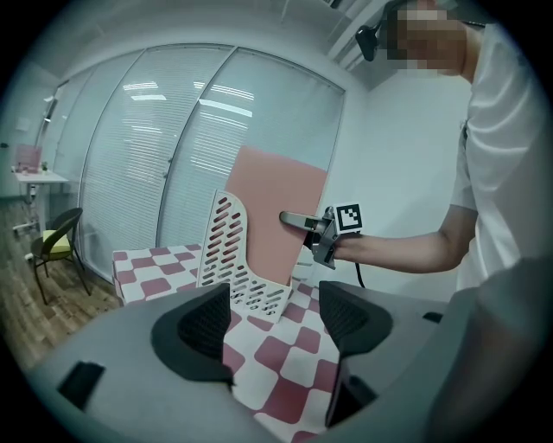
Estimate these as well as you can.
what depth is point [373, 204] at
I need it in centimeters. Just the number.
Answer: 77.2
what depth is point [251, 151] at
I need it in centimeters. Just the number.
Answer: 29.8
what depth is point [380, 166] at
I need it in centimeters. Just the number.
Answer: 76.0
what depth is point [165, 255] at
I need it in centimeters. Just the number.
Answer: 42.1
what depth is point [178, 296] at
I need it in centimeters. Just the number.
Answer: 5.3
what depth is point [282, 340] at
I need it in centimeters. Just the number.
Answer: 25.6
